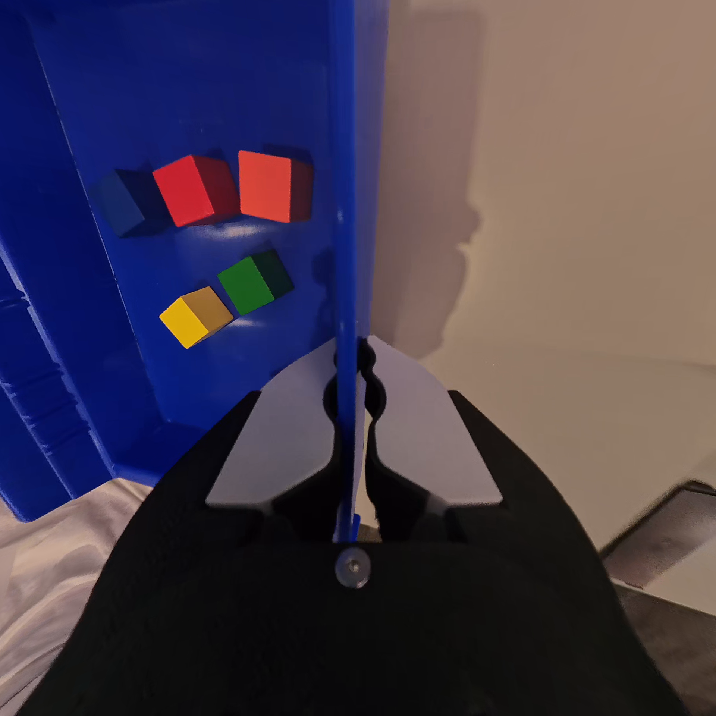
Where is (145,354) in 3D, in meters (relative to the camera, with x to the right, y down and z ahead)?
(-0.166, -0.003, 0.236)

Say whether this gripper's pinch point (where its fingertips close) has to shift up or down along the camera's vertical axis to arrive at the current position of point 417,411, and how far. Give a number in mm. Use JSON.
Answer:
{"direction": "down", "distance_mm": 22}

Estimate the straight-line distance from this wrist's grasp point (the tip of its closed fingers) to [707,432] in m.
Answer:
0.332

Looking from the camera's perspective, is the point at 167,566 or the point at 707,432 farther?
the point at 707,432

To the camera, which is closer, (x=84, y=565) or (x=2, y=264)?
(x=2, y=264)

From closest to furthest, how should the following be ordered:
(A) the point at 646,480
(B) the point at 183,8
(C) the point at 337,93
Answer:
(C) the point at 337,93
(B) the point at 183,8
(A) the point at 646,480

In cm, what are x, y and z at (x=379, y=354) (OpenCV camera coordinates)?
(0.8, -0.1, 11.4)

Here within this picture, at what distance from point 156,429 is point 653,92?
408 millimetres

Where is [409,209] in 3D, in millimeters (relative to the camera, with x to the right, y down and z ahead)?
(37, -108, 218)

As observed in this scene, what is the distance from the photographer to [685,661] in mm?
1694

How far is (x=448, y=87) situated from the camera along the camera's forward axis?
18.2 cm

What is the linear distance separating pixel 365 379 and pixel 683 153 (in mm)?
234

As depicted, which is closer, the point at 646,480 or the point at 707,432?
the point at 707,432

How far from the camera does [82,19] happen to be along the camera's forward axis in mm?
145

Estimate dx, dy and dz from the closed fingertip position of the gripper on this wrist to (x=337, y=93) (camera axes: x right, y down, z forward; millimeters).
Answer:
(-3, -54, -77)

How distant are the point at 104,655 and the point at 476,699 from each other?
50 mm

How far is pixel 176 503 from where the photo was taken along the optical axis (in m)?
0.064

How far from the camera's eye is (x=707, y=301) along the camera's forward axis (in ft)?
0.696

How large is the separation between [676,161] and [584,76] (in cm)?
7.6

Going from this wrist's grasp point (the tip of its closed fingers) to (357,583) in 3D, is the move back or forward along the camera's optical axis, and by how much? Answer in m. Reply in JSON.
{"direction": "back", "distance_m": 0.091}

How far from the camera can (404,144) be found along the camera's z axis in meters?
0.199

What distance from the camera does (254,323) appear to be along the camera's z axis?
7.83 inches

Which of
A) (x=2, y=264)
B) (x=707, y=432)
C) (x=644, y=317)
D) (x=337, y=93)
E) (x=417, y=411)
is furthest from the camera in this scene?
(x=707, y=432)

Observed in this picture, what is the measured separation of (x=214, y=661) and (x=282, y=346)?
17.0cm

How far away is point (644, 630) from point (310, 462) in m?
2.640

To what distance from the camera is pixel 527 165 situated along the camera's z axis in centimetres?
19.3

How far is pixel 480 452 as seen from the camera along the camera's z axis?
0.075 m
